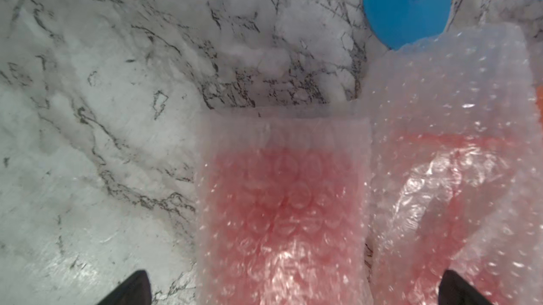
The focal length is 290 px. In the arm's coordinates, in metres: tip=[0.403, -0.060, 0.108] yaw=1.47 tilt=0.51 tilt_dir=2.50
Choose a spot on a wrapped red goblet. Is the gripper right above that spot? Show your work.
Wrapped red goblet: at (281, 215)
Spot straight below the gripper: (275, 259)
Offset right in the picture ≈ 0.002 m
Offset up in the picture ≈ 0.016 m
Picture right, in the arm's axes = (cos(yaw), sin(yaw)) = (cos(1.47), sin(1.47)) = (0.101, 0.995)
Picture up, in the arm's axes = (-sin(yaw), cos(yaw)) = (-0.995, 0.101)
Move = offset right × picture right + offset up × picture up = 0.002 × (0.101, 0.995) + 0.016 × (-0.995, 0.101) = (-0.016, 0.004) m
Goal = tip + move = (0.403, -0.060) + (-0.016, 0.004) = (0.387, -0.056) m
Distance to move = √((-0.016)² + 0.004²) = 0.016 m
Lined up (within 0.02 m)? 0.016 < 0.02, so yes
